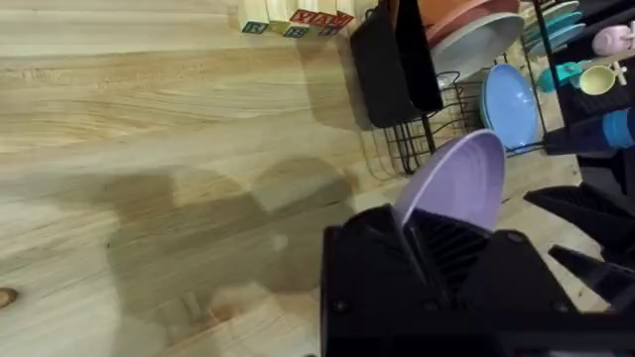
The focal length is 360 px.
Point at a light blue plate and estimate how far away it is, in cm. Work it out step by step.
Position in the image: (508, 100)
Edges: (509, 64), (509, 148)
Apparent span = 148 - 64 = 84 px
True span ~ 16.4 cm
Depth = focal length * true span / apparent span = 360 * 16.4 / 84 = 70.3 cm
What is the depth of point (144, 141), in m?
0.397
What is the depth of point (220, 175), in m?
0.434
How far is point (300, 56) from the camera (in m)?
0.517
